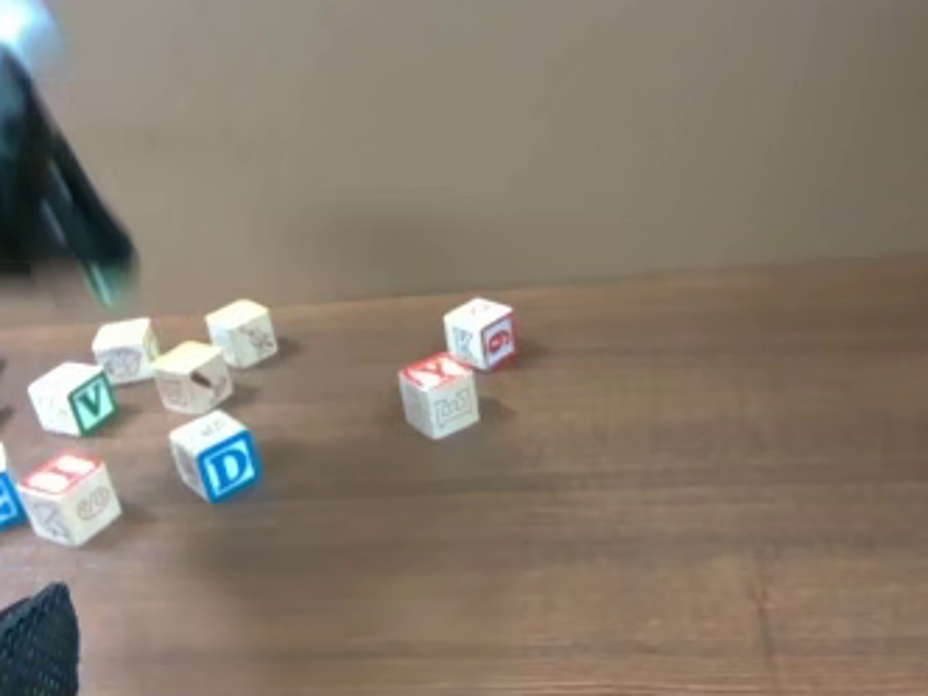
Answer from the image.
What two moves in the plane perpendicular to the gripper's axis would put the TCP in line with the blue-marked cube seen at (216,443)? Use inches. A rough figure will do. left by 6, down by 7
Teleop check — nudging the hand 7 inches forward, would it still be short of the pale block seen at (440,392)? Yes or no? yes
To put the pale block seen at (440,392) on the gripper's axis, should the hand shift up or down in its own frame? down
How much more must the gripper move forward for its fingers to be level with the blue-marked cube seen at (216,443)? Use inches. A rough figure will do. 12
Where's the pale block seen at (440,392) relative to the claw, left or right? left
